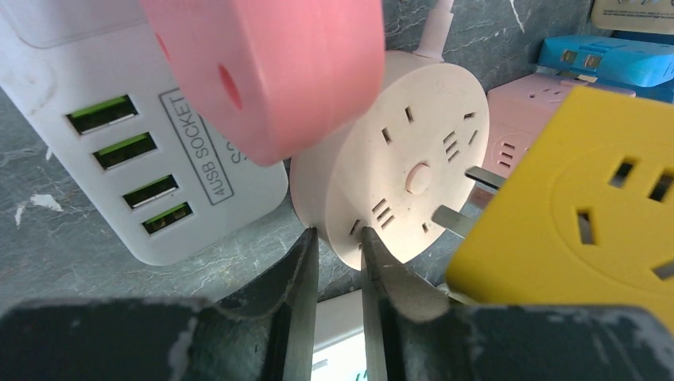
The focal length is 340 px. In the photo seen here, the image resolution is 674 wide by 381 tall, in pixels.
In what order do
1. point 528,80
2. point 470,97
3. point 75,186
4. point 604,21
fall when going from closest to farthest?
point 75,186 → point 470,97 → point 528,80 → point 604,21

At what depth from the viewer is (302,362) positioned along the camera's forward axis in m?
0.095

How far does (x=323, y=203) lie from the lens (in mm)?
128

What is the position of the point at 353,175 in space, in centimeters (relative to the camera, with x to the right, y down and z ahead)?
(0.4, -0.6, 12.8)

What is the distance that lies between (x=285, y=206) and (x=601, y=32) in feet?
0.888

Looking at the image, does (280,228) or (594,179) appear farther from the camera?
(280,228)

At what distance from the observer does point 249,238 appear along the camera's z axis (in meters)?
0.150

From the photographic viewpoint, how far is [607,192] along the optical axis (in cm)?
6.5

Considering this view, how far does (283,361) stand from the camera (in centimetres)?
6.3

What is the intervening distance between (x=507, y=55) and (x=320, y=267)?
0.542 ft

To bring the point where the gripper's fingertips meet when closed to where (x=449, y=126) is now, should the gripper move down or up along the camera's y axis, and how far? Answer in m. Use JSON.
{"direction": "up", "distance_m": 0.047}

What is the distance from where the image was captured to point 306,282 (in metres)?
0.101

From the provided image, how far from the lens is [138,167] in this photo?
8.3 centimetres

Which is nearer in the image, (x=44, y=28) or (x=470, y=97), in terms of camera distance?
(x=44, y=28)

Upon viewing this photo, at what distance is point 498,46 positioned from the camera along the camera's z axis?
195 mm

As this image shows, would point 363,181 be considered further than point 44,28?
Yes

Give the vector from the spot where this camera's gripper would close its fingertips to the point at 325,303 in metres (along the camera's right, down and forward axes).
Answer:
(-0.008, 0.046, 0.047)

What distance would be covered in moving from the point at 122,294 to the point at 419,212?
12.7cm

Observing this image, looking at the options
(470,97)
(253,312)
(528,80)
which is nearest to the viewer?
(253,312)

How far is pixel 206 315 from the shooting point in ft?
0.118

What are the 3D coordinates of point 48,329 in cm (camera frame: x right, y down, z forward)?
(-2.8, 1.3, 3.2)

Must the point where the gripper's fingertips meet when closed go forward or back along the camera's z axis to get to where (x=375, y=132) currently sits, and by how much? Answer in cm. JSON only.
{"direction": "back", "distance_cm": 2.4}

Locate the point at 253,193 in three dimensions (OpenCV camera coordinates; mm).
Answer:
(-27, 0, 105)

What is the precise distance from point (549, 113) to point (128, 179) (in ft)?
0.620

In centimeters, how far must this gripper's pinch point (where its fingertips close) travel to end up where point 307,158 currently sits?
3.8

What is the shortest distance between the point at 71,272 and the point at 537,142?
0.144 meters

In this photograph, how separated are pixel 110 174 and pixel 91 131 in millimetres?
10
